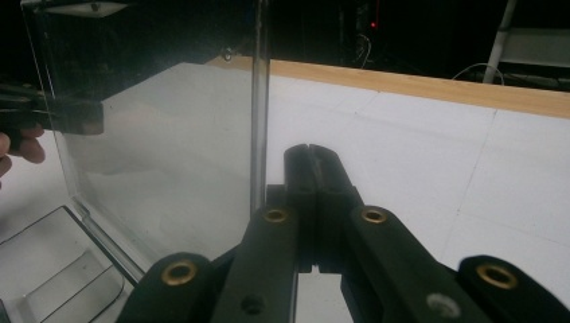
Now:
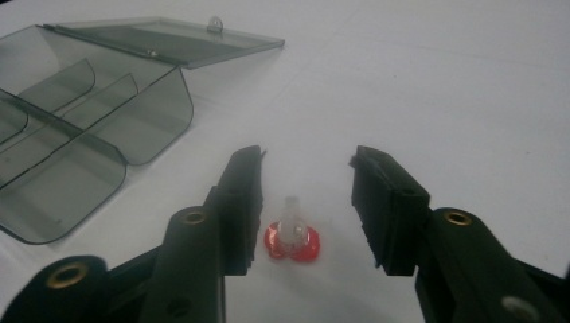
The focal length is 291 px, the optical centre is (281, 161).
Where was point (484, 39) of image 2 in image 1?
out of view
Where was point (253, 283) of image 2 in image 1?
out of view
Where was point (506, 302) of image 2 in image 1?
on the gripper
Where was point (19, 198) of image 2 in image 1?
out of view
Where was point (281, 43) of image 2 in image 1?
hidden
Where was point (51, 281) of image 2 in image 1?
on the gripper
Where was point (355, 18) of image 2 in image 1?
[477, 174]
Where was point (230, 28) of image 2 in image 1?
hidden
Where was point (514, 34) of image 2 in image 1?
out of view
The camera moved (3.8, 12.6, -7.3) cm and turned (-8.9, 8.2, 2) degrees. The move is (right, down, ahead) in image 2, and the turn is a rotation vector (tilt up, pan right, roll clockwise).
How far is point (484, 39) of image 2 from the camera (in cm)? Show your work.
Match in image 1: out of view, so can't triangulate
Depth ~ 26.9 cm
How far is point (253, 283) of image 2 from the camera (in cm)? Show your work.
Match in image 1: out of view, so can't triangulate
Depth ~ 13.3 cm
